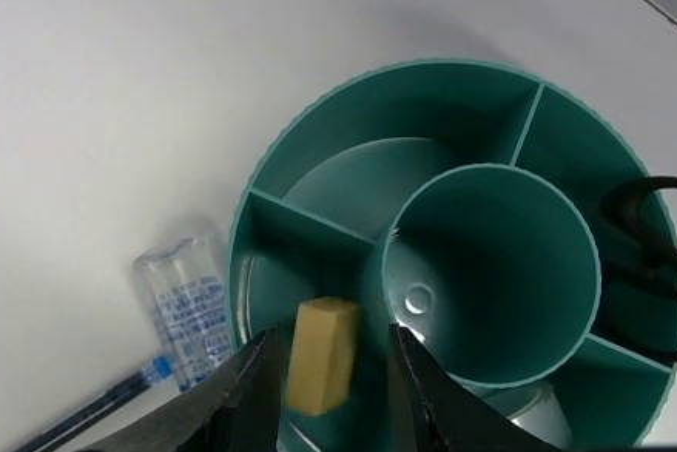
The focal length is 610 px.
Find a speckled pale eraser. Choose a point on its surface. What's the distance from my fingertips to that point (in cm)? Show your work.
Where the fingertips would meet: pixel (333, 341), depth ≈ 14.9 cm
Speckled pale eraser: pixel (323, 357), depth ≈ 17.9 cm
Ahead = object depth − fingertip depth = 17.9 − 14.9 = 3.0 cm
Right of the fingertips ≈ -0.4 cm
Down from the fingertips ≈ 0.9 cm
Distance = √(ahead² + right² + down²) = √(3.0² + (-0.4)² + 0.9²) = 3.2 cm
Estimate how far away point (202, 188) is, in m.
0.275
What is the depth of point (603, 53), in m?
0.309
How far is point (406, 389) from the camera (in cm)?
10.7
